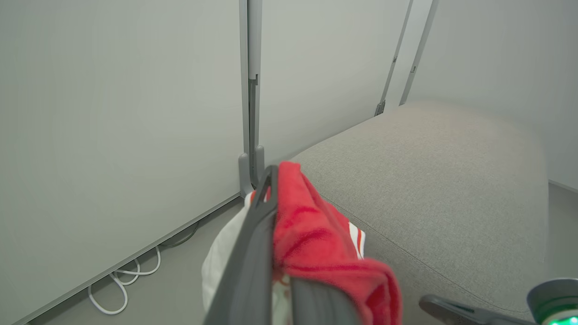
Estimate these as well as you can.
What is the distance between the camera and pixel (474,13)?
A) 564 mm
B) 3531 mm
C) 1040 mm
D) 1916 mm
C)
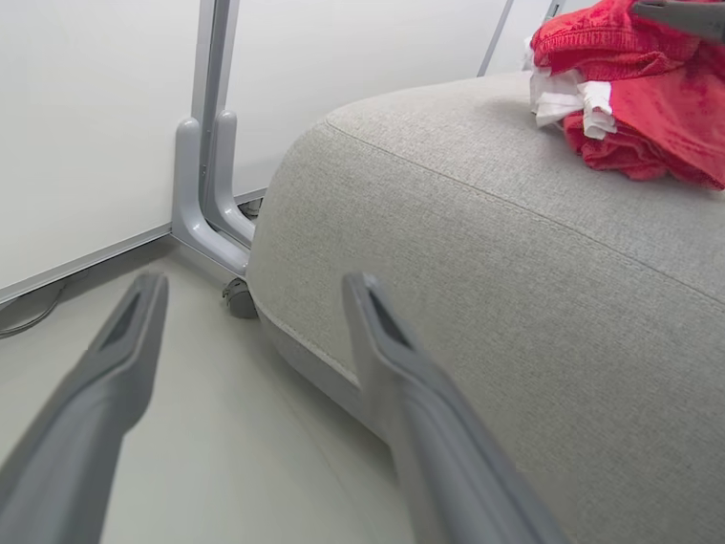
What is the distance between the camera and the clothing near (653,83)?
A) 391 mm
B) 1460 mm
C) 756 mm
A)
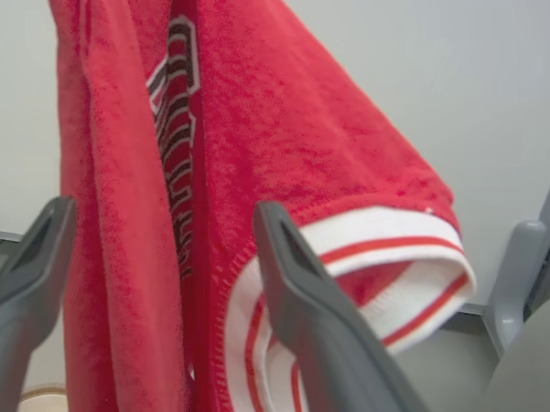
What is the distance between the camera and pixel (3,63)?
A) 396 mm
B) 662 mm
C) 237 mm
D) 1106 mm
B)
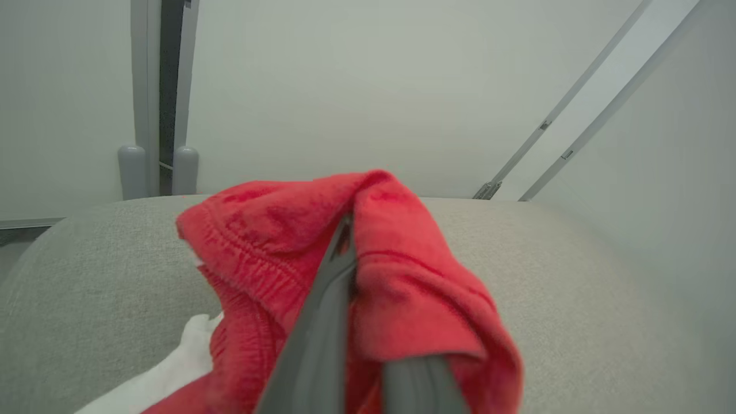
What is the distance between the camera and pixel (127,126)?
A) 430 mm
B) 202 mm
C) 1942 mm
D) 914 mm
A)
